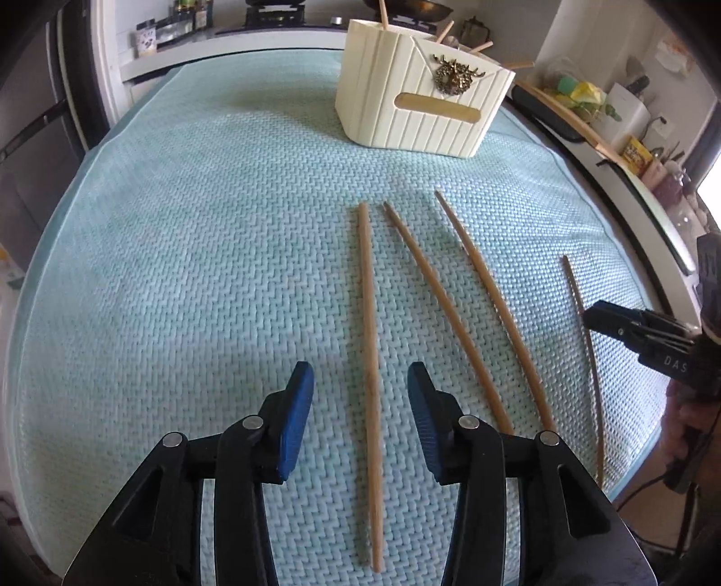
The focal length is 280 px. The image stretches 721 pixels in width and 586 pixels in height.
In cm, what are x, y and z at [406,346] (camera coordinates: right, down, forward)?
(2.8, 2.8, 15.6)

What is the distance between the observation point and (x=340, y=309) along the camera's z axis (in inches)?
6.34

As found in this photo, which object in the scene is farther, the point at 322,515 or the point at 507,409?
the point at 507,409

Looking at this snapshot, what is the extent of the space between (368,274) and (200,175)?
176mm

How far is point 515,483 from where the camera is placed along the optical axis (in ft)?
0.391

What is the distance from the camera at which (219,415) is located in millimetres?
120

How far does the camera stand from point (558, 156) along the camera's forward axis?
0.379m

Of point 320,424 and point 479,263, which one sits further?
point 479,263

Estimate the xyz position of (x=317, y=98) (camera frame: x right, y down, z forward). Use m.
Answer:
(-0.055, -0.271, 0.305)

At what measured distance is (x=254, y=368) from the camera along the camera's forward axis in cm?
13.6

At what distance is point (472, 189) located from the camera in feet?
0.800

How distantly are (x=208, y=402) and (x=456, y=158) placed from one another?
1.080 ft

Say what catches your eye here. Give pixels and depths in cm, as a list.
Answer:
- cream holder (419,108): 21.7 cm
- teal mat (180,271): 15.6 cm

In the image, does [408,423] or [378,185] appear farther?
[378,185]

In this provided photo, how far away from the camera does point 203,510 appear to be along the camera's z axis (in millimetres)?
93

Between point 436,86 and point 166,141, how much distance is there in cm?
28.9

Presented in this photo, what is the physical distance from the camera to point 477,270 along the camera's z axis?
0.187 meters

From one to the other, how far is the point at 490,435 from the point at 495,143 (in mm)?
409
